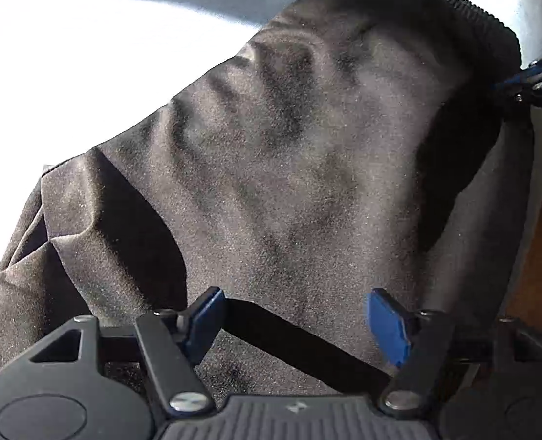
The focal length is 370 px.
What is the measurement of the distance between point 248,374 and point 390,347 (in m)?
0.059

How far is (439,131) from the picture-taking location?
6.72 inches

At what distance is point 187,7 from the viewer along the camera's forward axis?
20.7cm

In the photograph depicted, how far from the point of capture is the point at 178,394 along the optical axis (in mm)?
66

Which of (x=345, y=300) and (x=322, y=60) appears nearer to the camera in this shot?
(x=345, y=300)

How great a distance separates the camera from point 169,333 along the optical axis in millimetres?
92

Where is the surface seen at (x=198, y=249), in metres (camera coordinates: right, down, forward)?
(-0.030, 0.012, 0.149)

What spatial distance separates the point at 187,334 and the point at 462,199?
15.0 centimetres

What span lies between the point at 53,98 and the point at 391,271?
8.36 inches

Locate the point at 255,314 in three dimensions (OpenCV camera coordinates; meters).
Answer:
(-0.006, 0.038, 0.142)

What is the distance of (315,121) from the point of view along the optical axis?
0.547 feet

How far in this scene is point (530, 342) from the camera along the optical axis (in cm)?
7.4

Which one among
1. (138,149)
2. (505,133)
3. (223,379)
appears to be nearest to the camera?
(223,379)

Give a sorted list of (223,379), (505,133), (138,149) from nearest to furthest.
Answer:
(223,379) → (138,149) → (505,133)

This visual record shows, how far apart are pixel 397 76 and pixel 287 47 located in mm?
61

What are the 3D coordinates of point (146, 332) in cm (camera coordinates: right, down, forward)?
(-3.3, 3.0, 9.1)

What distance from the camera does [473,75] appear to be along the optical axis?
189 mm

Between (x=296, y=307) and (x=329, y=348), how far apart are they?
22mm

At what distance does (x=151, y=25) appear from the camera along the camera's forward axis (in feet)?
0.662

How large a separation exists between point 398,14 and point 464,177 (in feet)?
0.351

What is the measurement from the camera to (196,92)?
0.166 metres

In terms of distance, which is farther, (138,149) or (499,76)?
(499,76)

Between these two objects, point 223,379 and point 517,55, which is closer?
point 223,379
